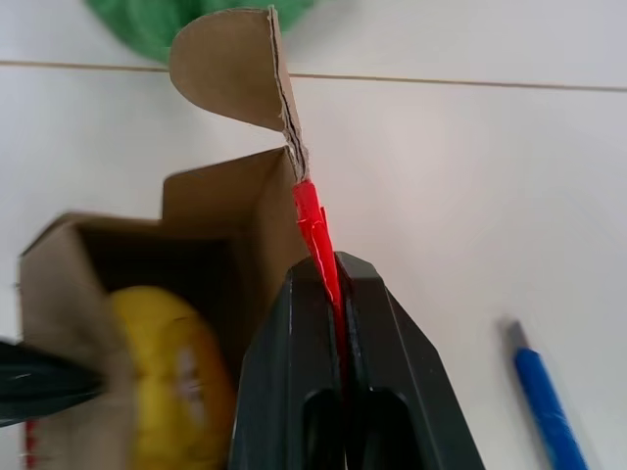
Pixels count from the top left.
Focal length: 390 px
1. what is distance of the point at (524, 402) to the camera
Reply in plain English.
Maybe 20.0 cm.
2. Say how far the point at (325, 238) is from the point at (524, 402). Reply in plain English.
Approximately 18.8 cm.
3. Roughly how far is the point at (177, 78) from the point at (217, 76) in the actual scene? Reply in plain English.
Somewhere around 1.4 cm.
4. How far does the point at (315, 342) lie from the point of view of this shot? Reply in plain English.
Roughly 6.1 cm from the viewpoint.
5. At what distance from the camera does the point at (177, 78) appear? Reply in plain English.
Maybe 10.8 cm.
